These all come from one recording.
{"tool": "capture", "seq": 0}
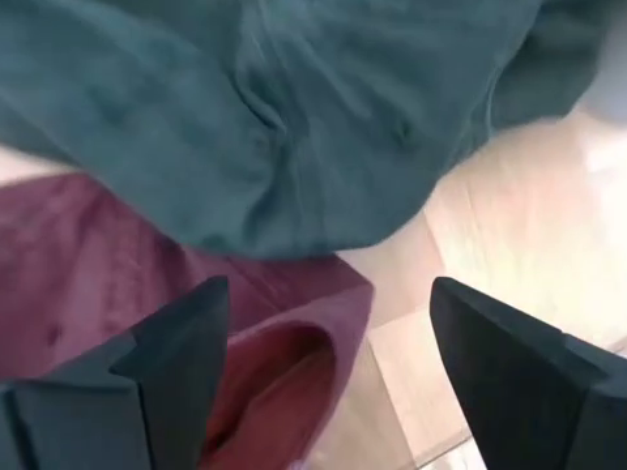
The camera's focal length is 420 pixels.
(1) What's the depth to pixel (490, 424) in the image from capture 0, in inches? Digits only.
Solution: 3
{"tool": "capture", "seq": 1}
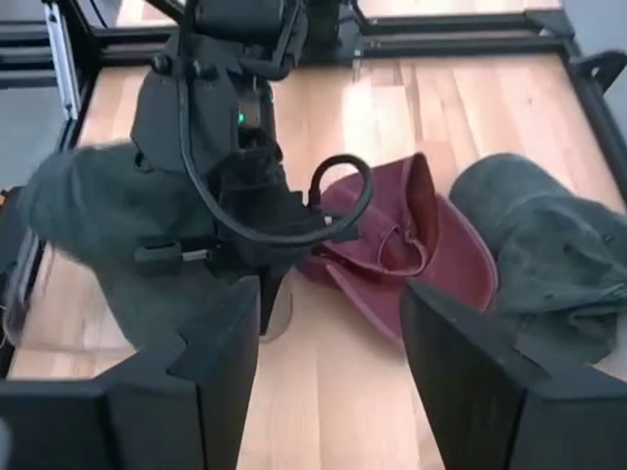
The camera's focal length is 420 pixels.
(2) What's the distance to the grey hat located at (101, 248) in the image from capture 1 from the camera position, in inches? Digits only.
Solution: 11
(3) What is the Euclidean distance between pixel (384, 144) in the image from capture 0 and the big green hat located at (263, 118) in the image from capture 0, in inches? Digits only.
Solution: 2
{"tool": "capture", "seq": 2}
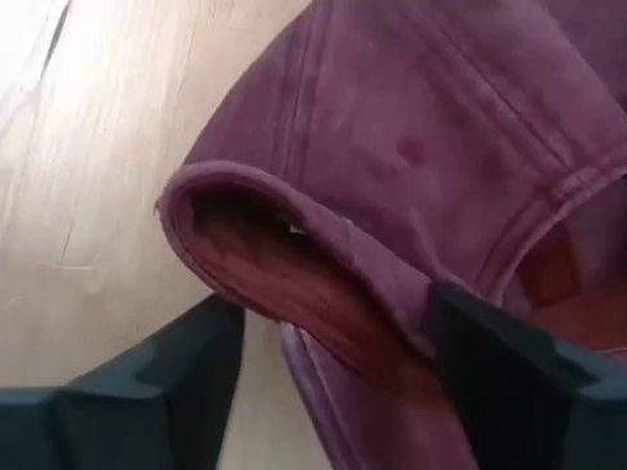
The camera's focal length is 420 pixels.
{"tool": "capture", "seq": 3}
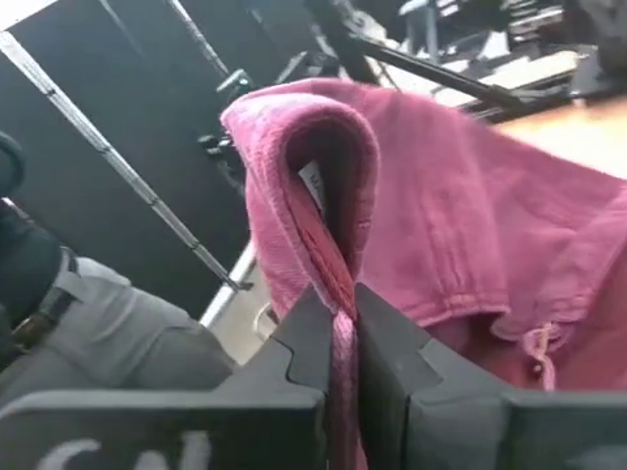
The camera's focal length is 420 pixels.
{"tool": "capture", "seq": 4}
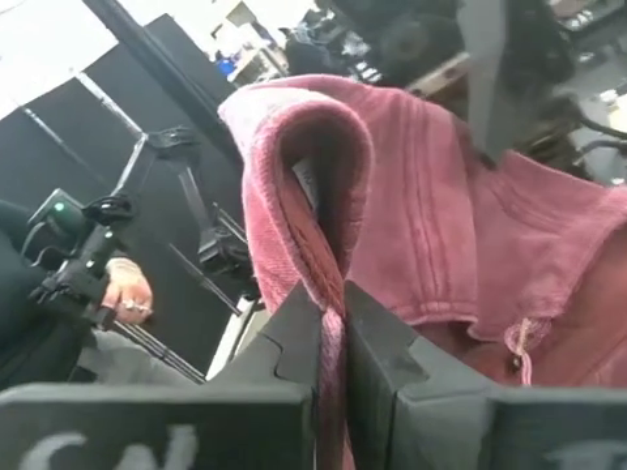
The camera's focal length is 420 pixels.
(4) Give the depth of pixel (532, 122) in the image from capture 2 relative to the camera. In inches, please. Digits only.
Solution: 5
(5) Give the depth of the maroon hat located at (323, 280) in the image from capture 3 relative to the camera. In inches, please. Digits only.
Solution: 4
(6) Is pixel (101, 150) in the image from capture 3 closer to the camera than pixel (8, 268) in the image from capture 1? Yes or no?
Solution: no
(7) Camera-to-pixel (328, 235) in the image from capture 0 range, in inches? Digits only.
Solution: 6
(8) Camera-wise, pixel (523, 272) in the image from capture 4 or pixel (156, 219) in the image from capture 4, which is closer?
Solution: pixel (523, 272) in the image from capture 4
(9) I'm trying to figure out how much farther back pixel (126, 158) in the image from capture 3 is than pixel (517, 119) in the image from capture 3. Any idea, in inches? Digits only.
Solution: 58
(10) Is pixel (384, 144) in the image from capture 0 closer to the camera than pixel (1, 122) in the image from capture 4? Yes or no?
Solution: yes
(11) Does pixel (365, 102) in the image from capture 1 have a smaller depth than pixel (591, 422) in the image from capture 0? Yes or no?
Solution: no
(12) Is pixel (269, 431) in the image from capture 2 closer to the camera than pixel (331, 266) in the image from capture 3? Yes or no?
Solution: no
